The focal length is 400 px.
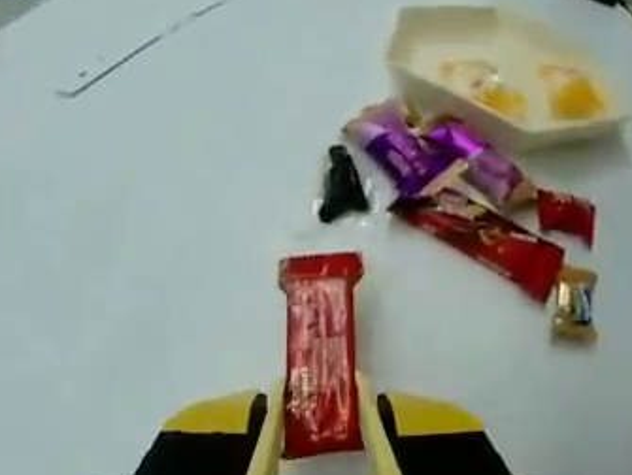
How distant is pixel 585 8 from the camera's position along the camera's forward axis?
1.484 feet

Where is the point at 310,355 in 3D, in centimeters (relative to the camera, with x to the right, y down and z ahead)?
(-0.2, 4.4, 14.3)

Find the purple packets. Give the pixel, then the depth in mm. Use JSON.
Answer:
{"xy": [427, 151], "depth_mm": 223}

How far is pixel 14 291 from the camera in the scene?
19.8cm

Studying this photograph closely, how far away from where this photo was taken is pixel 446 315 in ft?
0.596

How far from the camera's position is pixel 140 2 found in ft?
1.617

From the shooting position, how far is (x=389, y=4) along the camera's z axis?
1.345ft

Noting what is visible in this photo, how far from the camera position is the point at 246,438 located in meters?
0.082

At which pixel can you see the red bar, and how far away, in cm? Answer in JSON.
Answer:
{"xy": [321, 353], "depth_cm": 14.3}

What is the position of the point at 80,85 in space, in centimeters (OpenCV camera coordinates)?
(-24.7, -15.6, 34.1)

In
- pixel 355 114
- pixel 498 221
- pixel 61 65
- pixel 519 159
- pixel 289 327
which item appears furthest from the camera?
pixel 61 65

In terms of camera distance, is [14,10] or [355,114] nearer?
[355,114]

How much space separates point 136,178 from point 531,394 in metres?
0.265

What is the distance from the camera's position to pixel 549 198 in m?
0.207

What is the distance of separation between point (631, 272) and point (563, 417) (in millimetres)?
105

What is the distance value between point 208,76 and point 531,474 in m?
0.363

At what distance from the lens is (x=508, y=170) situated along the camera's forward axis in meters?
0.211

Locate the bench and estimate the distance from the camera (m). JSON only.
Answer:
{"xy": [61, 249], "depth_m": 0.217}

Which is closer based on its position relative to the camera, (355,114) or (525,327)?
(525,327)

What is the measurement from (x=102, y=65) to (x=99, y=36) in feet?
0.363
